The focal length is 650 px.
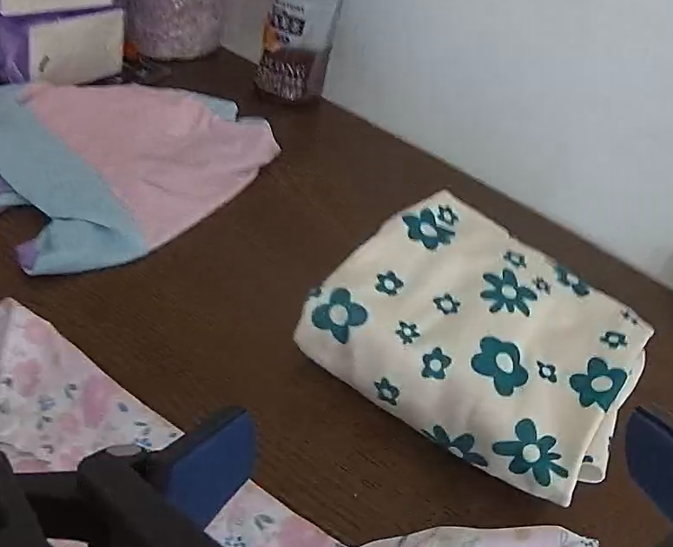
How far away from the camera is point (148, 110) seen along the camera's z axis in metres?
0.47

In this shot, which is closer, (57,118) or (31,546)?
(31,546)

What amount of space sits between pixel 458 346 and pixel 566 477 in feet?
0.26

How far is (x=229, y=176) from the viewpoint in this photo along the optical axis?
44.4 cm

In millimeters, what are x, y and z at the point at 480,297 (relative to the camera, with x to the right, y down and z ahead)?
(73, 12, 323)

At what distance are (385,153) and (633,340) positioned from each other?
275 mm

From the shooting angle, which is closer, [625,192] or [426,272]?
[426,272]

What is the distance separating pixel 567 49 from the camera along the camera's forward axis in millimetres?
441

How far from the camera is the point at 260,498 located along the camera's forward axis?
265 mm

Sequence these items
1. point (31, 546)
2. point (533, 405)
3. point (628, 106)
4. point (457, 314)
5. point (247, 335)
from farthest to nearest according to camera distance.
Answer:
point (628, 106), point (247, 335), point (457, 314), point (533, 405), point (31, 546)

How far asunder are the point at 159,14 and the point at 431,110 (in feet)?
0.89

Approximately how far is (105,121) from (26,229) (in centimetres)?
10.8

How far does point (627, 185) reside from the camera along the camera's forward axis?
45.7cm

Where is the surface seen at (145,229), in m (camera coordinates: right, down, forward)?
(-0.119, -0.026, 0.388)

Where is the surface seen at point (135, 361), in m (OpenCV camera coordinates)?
(-0.105, 0.045, 0.324)

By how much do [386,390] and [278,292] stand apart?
10.3cm

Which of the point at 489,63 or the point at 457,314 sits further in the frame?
the point at 489,63

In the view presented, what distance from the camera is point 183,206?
1.358ft

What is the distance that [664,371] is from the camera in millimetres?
383

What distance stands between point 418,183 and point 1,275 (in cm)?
31.1

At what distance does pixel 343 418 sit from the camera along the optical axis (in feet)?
1.05

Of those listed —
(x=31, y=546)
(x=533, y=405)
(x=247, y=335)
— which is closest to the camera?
(x=31, y=546)

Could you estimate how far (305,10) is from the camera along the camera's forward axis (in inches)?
19.61
